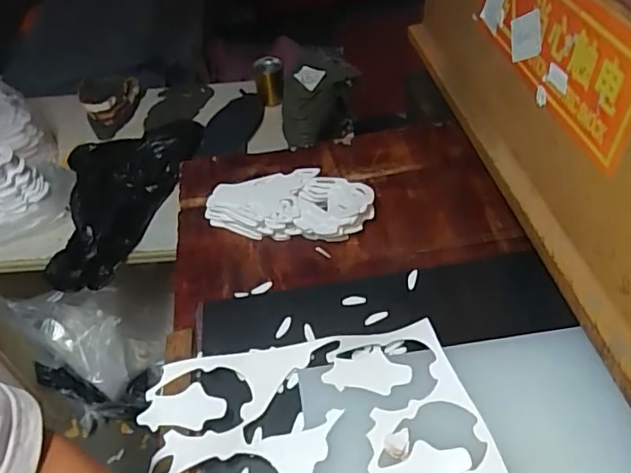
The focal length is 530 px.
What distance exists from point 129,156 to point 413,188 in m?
0.581

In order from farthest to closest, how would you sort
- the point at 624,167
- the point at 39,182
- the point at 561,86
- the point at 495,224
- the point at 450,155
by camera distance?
the point at 39,182
the point at 450,155
the point at 495,224
the point at 561,86
the point at 624,167

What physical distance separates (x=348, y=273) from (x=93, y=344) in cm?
83.5

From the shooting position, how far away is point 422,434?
53.7 centimetres

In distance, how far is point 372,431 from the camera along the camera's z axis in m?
0.542

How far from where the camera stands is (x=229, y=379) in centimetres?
62.6

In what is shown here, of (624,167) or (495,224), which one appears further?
(495,224)

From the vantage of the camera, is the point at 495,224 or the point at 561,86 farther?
the point at 495,224

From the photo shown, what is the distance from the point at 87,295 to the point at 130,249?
40.1 centimetres

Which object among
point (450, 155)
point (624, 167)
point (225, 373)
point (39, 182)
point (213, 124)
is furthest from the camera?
point (213, 124)

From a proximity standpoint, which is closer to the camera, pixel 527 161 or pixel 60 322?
pixel 527 161

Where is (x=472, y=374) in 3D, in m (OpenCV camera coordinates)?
(0.176, 0.155, 0.596)

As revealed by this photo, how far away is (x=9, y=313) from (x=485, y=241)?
3.590 ft

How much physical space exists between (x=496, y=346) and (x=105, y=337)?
1.002m

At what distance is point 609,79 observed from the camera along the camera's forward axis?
486 mm

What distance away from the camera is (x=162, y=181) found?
1.062 metres

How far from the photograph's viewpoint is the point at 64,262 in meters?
0.925

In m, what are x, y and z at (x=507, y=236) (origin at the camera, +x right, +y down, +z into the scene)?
(0.267, 0.001, 0.738)

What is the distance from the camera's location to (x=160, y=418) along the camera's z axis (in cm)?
58.5

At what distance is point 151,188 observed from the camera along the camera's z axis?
1056 mm

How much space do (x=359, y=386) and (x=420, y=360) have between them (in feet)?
0.249

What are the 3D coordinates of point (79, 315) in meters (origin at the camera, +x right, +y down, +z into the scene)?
(-0.573, 0.192, 1.289)

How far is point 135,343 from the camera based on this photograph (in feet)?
4.272
